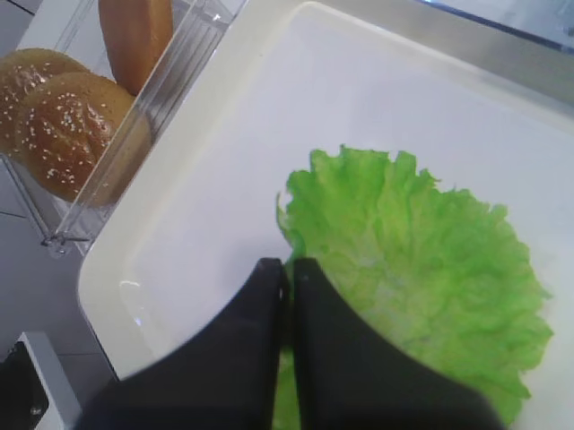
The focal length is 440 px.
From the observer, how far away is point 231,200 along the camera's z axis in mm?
272

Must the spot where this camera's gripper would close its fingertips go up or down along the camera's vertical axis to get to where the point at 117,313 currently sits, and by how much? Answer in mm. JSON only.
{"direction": "down", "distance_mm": 48}

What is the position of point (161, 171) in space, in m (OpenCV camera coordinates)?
(-0.086, -0.020, 0.294)

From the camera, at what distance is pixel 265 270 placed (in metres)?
0.107

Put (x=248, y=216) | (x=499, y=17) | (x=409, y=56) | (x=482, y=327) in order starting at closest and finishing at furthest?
(x=482, y=327)
(x=499, y=17)
(x=409, y=56)
(x=248, y=216)

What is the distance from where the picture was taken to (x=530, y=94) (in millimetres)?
192

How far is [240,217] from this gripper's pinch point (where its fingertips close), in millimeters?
146

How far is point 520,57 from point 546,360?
12.1 cm

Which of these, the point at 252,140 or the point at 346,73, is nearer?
the point at 346,73

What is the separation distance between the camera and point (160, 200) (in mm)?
302

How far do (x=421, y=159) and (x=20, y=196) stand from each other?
0.909ft

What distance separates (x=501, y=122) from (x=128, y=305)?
0.250 m

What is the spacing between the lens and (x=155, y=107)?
279mm

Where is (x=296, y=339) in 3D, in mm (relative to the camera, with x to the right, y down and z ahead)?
(2, 33, 104)

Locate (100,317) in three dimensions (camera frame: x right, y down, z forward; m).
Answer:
(-0.120, 0.074, 0.280)

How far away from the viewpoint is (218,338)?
0.076m

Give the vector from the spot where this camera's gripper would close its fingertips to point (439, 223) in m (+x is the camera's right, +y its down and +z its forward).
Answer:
(0.056, -0.017, 0.040)

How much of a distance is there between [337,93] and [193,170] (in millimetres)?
112

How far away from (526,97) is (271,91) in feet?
0.471

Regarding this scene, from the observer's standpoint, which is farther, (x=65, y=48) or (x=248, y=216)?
(x=65, y=48)

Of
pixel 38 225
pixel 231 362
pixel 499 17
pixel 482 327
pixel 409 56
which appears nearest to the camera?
pixel 231 362

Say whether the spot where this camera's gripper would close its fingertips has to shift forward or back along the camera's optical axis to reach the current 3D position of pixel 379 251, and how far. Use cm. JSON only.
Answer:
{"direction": "forward", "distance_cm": 3.2}

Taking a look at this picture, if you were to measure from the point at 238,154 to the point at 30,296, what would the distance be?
1075 millimetres

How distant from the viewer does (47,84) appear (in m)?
0.301

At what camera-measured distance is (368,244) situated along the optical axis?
15.4 centimetres

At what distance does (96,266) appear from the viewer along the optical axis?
0.295 metres
